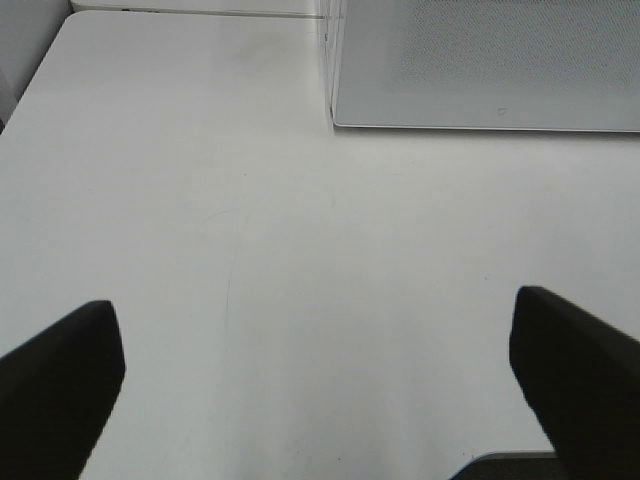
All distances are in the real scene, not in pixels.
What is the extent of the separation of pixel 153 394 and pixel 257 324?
0.089 metres

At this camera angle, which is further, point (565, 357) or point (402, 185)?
point (402, 185)

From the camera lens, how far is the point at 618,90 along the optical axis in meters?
0.510

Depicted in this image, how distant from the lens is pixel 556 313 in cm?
10.2

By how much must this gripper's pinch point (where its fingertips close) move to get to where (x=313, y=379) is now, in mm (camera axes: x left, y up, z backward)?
(3, -88, -246)

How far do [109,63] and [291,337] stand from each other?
0.425 m

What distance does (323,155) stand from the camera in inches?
20.55

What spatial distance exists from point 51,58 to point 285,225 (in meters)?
0.386

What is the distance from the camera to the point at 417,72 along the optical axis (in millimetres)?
482

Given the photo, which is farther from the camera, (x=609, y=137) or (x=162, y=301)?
(x=609, y=137)

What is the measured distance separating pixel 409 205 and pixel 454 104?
12.3cm

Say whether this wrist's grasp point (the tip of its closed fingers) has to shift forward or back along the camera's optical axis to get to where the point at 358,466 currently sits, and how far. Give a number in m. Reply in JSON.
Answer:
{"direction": "forward", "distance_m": 0.210}

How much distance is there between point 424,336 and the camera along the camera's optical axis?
15.52 inches

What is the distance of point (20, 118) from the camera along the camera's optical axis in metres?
0.534

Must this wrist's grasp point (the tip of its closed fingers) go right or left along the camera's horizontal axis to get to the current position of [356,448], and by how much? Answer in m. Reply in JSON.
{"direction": "right", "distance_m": 0.026}

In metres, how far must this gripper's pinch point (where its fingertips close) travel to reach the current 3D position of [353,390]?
0.261

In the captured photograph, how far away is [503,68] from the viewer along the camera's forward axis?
0.484 meters

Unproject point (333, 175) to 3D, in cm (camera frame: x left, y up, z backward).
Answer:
(-1.6, 4.4, -50.3)

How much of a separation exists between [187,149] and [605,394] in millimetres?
480

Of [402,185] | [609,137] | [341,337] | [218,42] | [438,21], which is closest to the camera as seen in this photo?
[341,337]

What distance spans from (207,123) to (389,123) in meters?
0.199

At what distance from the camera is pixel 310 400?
35.7 centimetres

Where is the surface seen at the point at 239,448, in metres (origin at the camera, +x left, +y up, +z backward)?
(0.053, -0.154, -0.334)

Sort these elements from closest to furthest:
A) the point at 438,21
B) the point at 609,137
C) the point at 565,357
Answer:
the point at 565,357 → the point at 438,21 → the point at 609,137

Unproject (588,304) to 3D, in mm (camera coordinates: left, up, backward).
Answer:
(-228, -73, -420)

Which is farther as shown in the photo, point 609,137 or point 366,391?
point 609,137

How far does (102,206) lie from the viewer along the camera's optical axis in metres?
0.462
